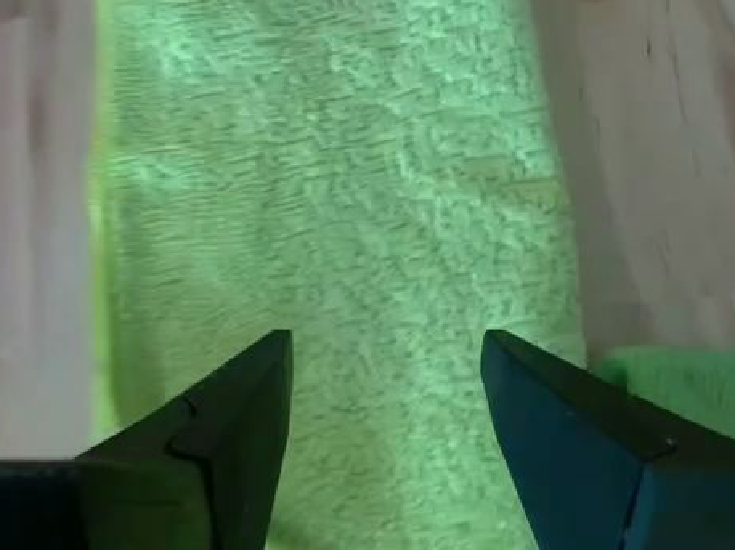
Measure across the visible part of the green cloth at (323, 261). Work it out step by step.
Physical size ≈ 14.2 cm
Edges: (100, 261), (573, 261)
Size in the image = 573 - 100 = 473 px
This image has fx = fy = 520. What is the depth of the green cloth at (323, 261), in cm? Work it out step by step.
Depth = focal length * physical size / size in the image = 520 * 14.2 / 473 = 15.6 cm
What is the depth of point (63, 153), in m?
0.176
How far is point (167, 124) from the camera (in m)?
0.168
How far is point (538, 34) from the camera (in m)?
0.155
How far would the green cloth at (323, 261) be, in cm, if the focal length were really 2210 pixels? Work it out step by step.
Depth = focal length * physical size / size in the image = 2210 * 14.2 / 473 = 66.3 cm
